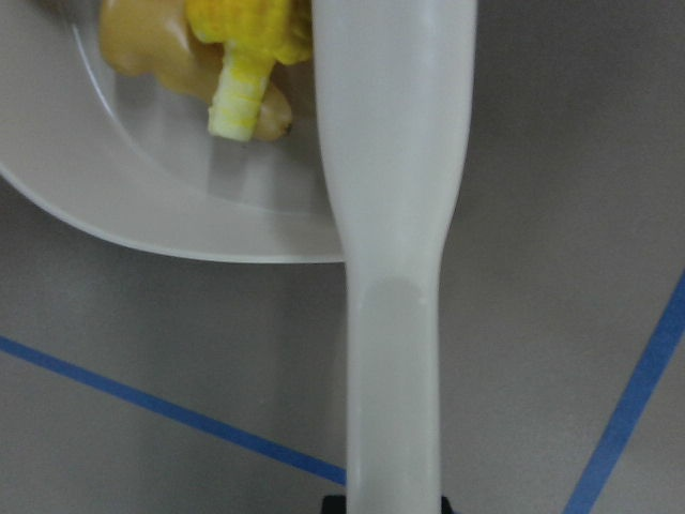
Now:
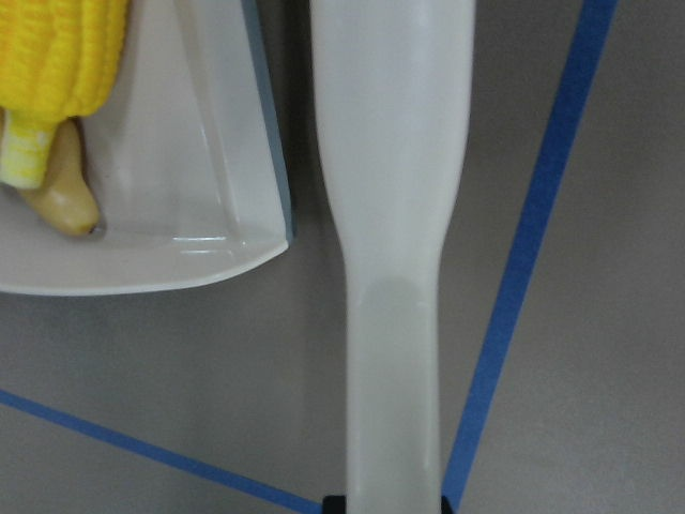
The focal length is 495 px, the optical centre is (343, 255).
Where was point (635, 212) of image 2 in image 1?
out of view
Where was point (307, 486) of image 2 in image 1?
hidden
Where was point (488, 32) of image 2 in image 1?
out of view
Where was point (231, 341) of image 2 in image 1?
hidden
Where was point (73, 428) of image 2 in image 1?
[159, 412]
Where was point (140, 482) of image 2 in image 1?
[229, 472]
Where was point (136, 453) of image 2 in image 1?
[229, 441]
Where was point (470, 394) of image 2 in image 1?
[622, 397]
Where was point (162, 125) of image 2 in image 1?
hidden
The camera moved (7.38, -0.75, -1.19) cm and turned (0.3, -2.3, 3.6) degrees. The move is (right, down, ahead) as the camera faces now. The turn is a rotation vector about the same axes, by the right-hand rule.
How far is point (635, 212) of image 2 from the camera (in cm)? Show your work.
Match in image 1: out of view, so can't triangulate
Depth by eye ≈ 17.5 cm
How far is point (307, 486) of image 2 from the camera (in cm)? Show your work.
Match in image 1: hidden, so can't triangulate
Depth by eye ≈ 25.6 cm
